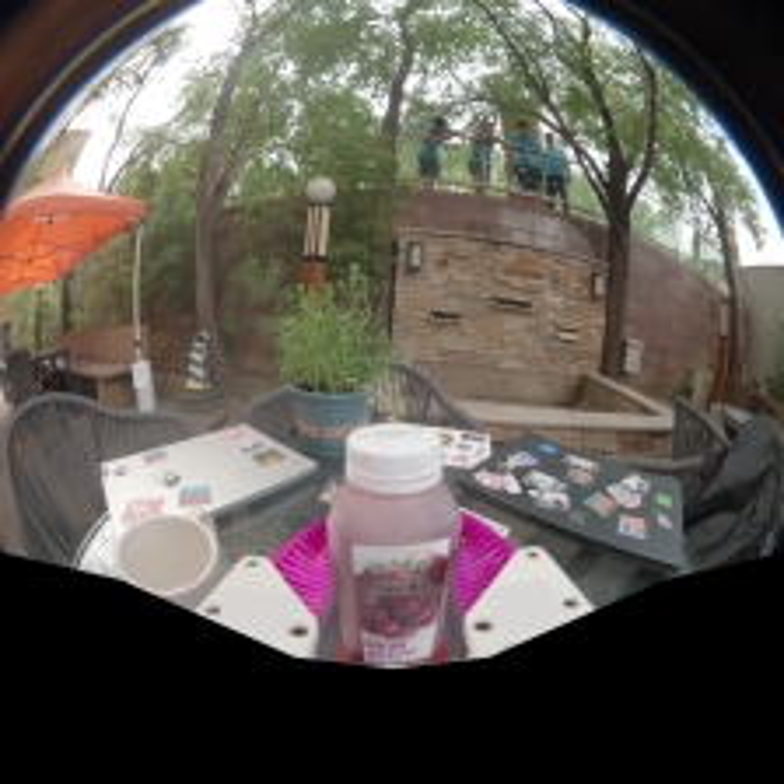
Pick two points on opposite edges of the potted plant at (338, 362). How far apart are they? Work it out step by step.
Real size ≈ 17.9 cm
Edges: (285, 378), (389, 347)
Size in the image = √((389 − 285)² + (378 − 347)²) = 109 px
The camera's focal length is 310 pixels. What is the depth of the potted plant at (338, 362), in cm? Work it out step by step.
Distance from the camera = focal length × real size / size in the image = 310 × 17.9 / 109 = 50.9 cm
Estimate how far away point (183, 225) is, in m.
2.51
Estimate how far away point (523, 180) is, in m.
2.88
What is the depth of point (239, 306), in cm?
302.4
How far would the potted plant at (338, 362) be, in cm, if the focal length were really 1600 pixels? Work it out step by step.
Distance from the camera = focal length × real size / size in the image = 1600 × 17.9 / 109 = 262.8 cm
